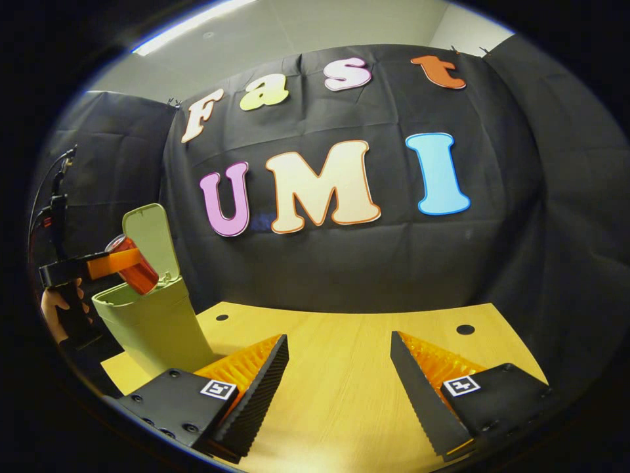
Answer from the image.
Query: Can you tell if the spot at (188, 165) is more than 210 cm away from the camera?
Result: nope
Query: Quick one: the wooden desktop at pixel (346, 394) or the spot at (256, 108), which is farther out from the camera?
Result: The spot at (256, 108) lies farther out.
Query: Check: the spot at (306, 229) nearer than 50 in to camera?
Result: yep
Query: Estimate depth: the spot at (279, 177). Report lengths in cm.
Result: That's 73.3 cm.
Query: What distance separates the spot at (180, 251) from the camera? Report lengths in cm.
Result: About 95.3 cm from the camera.
